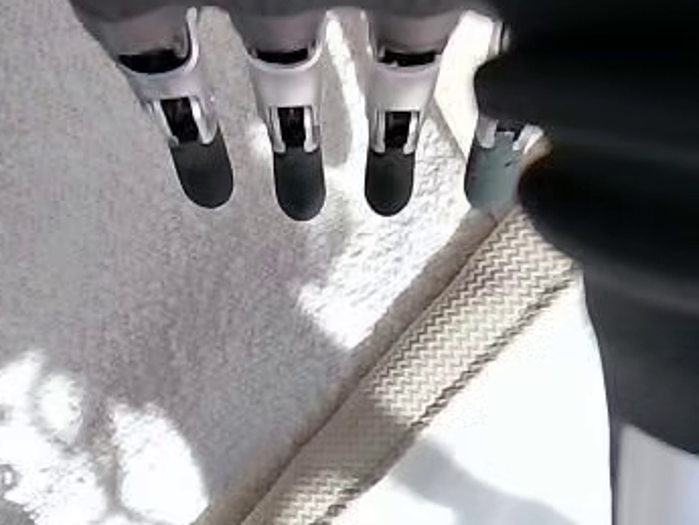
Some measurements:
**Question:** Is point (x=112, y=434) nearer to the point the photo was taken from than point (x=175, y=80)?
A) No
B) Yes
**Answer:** A)

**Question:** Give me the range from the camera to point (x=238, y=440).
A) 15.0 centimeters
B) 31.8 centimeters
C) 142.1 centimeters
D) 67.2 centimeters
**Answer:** B)

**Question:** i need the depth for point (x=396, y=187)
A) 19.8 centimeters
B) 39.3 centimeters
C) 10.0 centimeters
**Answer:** A)

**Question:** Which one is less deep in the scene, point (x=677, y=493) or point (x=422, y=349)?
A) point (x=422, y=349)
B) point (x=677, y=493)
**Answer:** B)

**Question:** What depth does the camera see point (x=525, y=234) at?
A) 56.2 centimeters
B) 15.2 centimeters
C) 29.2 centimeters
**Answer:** C)

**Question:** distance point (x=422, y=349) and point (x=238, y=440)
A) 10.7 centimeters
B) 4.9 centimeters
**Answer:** A)

